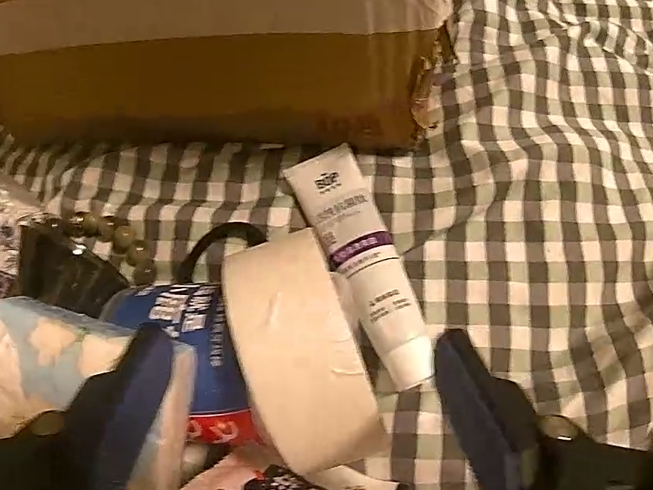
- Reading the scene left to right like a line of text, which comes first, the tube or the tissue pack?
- The tissue pack
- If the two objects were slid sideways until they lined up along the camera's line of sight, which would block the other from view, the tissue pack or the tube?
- The tissue pack
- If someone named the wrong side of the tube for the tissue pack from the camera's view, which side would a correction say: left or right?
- Left
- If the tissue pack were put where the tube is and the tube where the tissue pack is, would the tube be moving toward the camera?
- Yes
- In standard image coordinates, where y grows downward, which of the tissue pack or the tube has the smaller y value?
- The tube
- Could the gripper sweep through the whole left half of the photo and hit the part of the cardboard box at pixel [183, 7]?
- Yes
